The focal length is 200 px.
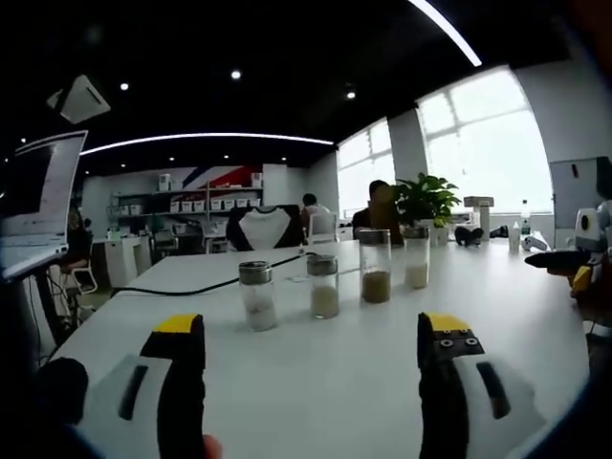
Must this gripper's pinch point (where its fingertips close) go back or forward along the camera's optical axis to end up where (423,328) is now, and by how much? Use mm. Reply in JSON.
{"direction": "back", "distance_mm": 36}

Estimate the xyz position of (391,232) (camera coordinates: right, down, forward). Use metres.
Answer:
(0.415, 0.022, 1.009)

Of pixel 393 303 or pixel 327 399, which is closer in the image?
pixel 327 399

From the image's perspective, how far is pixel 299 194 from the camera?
212.66 inches

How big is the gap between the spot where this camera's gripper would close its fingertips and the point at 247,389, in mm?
104

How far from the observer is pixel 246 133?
3.28 metres

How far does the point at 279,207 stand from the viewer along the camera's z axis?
1231 mm

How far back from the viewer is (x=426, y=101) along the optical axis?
217.6 centimetres

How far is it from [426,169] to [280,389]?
113.65 inches

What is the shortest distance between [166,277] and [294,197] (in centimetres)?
495.9

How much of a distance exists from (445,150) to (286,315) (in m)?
2.78

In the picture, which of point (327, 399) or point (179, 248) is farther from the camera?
point (179, 248)

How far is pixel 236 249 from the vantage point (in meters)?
1.10

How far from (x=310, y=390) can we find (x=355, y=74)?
124.08 inches

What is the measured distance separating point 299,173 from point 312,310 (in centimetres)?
544.7

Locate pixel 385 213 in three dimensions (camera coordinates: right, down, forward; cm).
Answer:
(38.6, -7.9, 102.0)

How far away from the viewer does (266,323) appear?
237 millimetres

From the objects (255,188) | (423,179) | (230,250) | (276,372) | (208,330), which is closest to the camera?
(276,372)

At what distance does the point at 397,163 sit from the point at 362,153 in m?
0.98

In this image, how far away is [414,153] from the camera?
249.9 cm

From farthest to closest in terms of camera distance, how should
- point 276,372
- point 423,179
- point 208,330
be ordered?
point 423,179, point 208,330, point 276,372

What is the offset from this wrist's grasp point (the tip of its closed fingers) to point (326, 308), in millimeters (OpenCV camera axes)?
(22, 63, 146)

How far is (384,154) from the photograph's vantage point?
3.11 m

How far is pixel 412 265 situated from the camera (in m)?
0.35

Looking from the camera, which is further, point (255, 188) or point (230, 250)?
point (255, 188)

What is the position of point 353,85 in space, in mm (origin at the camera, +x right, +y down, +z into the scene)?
(614, -2179, 2463)

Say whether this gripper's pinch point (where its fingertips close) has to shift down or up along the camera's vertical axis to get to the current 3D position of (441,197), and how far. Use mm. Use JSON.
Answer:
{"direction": "up", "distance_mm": 198}
